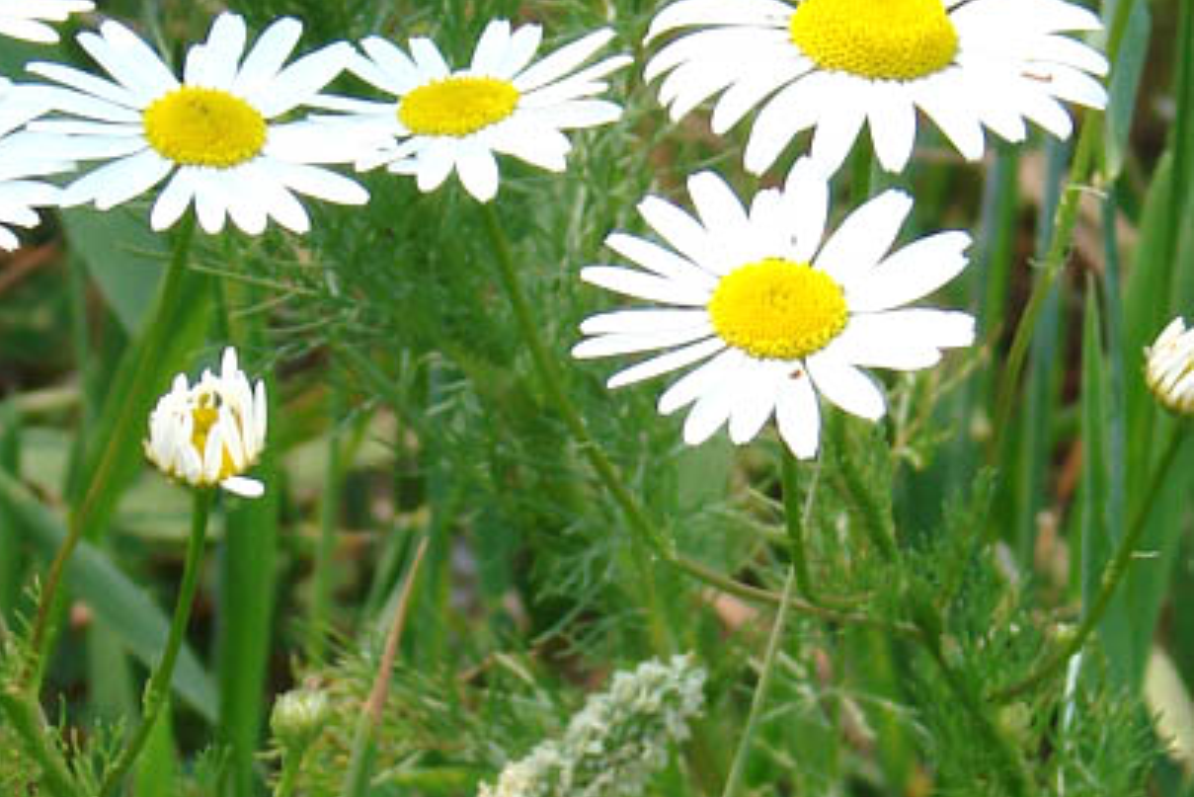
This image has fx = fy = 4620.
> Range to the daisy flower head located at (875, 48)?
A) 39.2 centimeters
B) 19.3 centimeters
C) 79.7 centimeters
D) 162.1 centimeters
A)
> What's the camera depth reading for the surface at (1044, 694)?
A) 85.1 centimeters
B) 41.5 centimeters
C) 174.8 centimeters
B)
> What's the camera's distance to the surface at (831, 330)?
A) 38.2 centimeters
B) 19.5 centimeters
A)
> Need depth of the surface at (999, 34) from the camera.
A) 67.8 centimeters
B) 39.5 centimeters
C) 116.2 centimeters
B)
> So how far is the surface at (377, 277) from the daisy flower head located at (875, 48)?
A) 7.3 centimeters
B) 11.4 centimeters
A)
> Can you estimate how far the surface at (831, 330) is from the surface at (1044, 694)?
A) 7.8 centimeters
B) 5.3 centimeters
B)
